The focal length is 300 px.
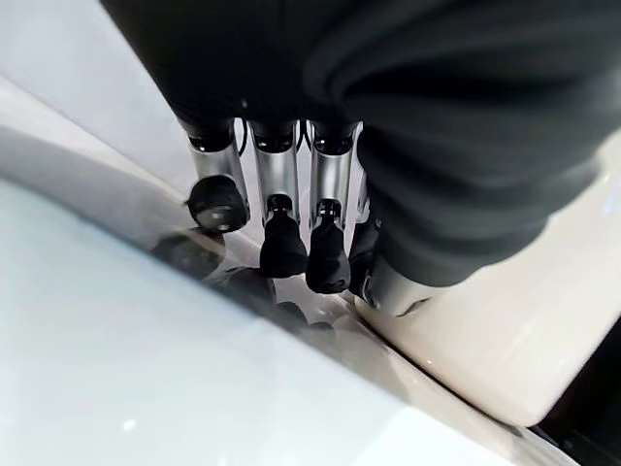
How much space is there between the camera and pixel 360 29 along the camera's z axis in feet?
0.16

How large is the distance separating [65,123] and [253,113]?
4.03 inches

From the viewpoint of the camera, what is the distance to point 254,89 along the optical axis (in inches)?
2.67

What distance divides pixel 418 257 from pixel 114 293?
7.1cm

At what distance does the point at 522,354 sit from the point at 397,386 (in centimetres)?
6.9

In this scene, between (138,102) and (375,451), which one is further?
(138,102)

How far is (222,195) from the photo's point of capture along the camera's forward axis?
10.2 centimetres

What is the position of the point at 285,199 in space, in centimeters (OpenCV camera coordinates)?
(-1.4, -2.4, 13.8)

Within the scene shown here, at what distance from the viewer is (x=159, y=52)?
6.3 centimetres

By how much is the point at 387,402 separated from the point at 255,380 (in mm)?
36

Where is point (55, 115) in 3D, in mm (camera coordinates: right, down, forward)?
(-109, -57, 127)

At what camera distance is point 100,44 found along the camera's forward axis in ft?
0.46

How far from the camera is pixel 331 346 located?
0.261 ft

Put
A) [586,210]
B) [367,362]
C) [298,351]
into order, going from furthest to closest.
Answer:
[586,210]
[367,362]
[298,351]

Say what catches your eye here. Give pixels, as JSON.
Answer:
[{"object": "cup", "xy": [525, 329]}]

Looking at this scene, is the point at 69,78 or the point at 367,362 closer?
the point at 367,362

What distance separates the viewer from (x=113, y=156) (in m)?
0.13

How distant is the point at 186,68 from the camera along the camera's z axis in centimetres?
6.6
